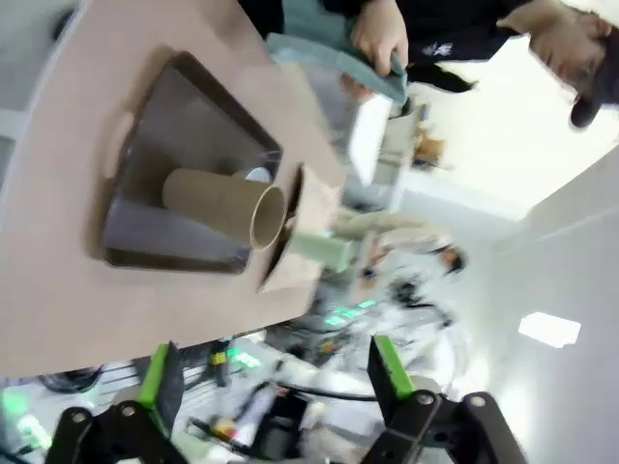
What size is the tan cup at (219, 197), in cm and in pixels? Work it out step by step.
True span: about 17.2 cm
Edges: (170, 175), (282, 225)
Span in pixels = sqrt((282 - 170)^2 + (225 - 175)^2) = 123 px
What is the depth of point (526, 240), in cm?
372.1
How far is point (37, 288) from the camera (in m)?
0.311
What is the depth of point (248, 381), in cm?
118.2
